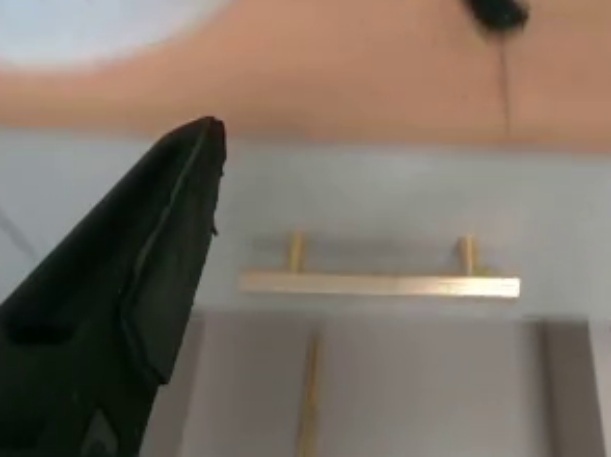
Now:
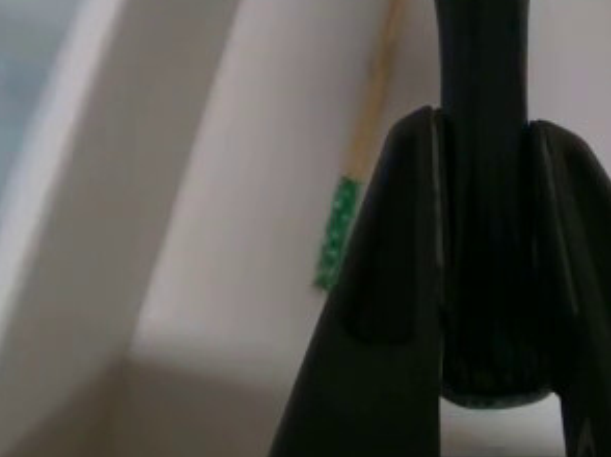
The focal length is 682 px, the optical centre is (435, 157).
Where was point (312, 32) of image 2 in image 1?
[260, 405]
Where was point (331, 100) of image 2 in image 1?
out of view
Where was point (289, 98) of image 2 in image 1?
out of view
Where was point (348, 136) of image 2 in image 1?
out of view
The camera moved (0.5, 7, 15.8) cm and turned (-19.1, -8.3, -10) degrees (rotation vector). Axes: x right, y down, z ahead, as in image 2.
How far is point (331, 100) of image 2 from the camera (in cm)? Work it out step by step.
Same point in image 1: out of view, so can't triangulate
Depth ≈ 43.3 cm
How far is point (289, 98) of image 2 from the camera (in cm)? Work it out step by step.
Same point in image 1: out of view, so can't triangulate
Depth ≈ 43.4 cm
